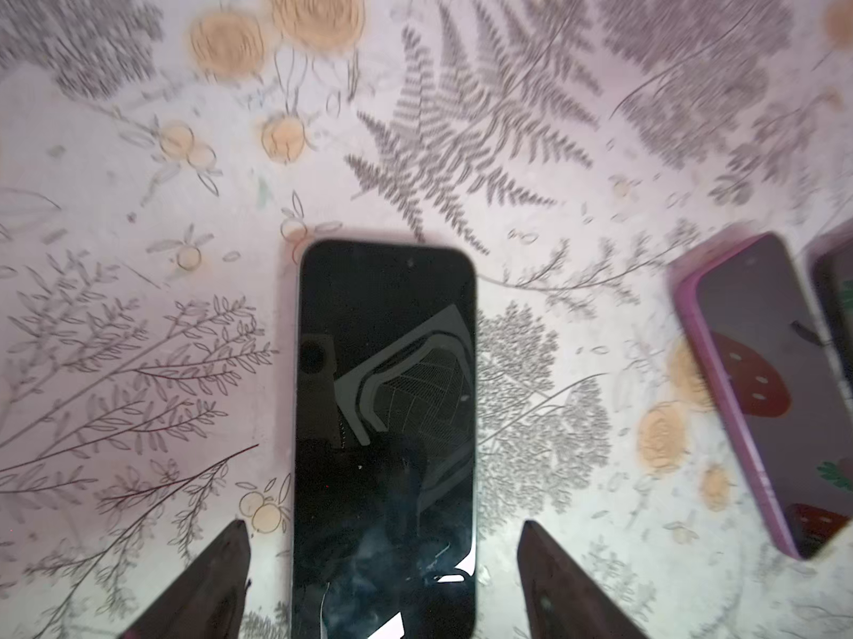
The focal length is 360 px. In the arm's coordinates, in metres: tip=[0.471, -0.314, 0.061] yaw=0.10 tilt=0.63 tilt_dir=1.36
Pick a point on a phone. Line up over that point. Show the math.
Phone: at (385, 416)
Going straight down, the gripper lands at: (368, 494)
Offset right in the picture ≈ 0.006 m
Offset up in the picture ≈ 0.026 m
Picture right, in the arm's axes = (cos(yaw), sin(yaw)) = (cos(0.10), sin(0.10)) = (0.995, 0.100)
Picture up, in the arm's axes = (-sin(yaw), cos(yaw)) = (-0.100, 0.995)
Move = offset right * picture right + offset up * picture up = 0.006 * (0.995, 0.100) + 0.026 * (-0.100, 0.995) = (0.003, 0.026) m
New position = tip + move = (0.471, -0.314) + (0.003, 0.026) = (0.474, -0.288) m
Distance to move = sqrt(0.003^2 + 0.026^2) = 0.026 m
Lined up before the move (within 0.02 m)? 0.026 >= 0.02, so no
